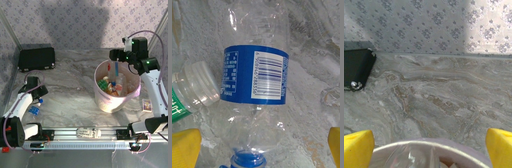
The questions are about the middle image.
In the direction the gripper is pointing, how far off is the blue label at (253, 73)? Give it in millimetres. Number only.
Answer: 21
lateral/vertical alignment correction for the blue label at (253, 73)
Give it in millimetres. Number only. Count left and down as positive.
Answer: +8, -37
